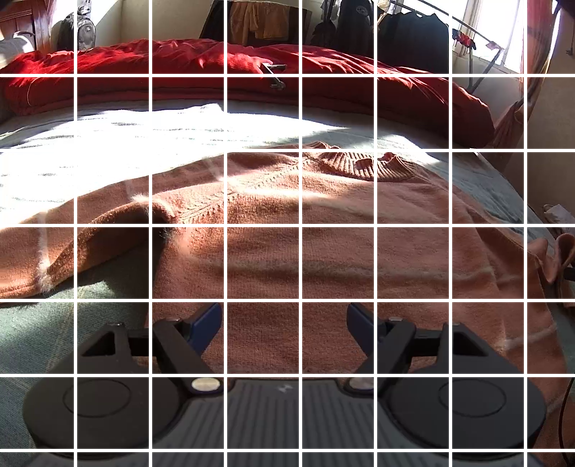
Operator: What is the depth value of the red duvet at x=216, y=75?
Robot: 55.4 centimetres
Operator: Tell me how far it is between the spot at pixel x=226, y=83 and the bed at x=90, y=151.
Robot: 37.6 centimetres
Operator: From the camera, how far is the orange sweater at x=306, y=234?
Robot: 24.7 centimetres
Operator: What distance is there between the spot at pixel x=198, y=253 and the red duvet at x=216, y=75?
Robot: 54.8 centimetres
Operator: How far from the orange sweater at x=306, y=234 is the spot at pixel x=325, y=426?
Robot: 20.7 centimetres
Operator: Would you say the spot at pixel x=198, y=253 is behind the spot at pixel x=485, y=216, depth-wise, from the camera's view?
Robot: No
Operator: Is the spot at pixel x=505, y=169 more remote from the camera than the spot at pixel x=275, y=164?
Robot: Yes
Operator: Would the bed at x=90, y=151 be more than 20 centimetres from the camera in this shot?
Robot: Yes
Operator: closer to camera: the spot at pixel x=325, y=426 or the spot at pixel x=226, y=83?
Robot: The spot at pixel x=325, y=426
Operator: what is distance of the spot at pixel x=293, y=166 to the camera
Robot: 33.9 centimetres
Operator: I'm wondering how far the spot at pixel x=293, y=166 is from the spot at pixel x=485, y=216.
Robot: 33.3 centimetres
